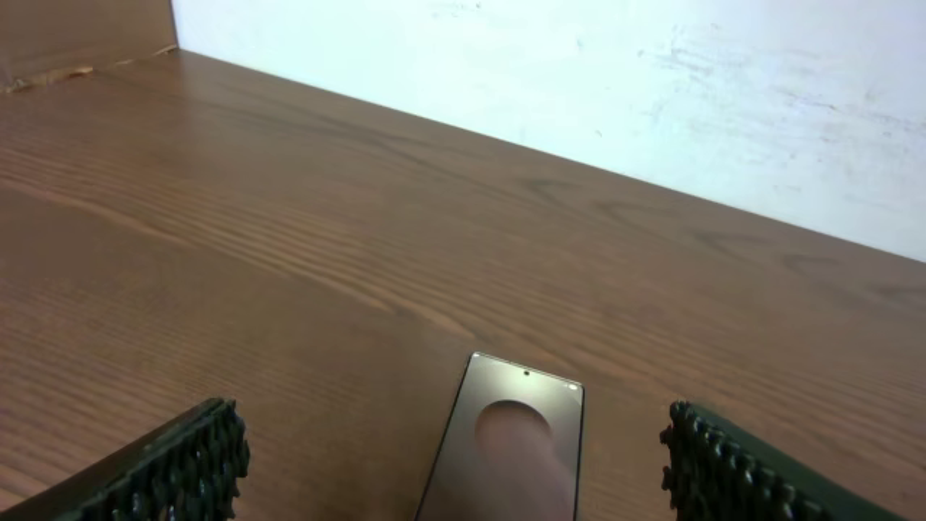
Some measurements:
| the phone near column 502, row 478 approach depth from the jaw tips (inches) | 4 |
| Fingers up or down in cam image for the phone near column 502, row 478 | down |
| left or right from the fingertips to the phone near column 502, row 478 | right |
